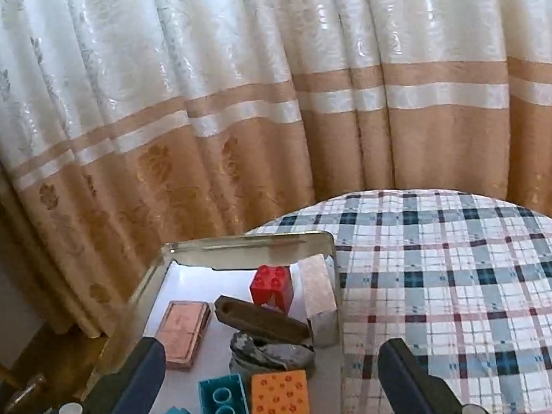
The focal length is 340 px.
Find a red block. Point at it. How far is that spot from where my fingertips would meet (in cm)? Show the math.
Where the fingertips would meet: at (273, 344), depth ≈ 12.9 cm
Red block: at (272, 286), depth ≈ 30.5 cm
Ahead = object depth - fingertip depth = 30.5 - 12.9 = 17.6 cm
Right of the fingertips ≈ 0.1 cm
Down from the fingertips ≈ -0.5 cm
Straight-line distance = √(ahead² + right² + down²) = √(17.6² + 0.1² + (-0.5)²) = 17.6 cm
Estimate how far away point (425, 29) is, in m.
0.349
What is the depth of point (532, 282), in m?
0.274
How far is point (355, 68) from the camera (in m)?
0.418
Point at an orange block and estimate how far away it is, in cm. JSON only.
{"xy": [282, 404], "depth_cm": 20.8}
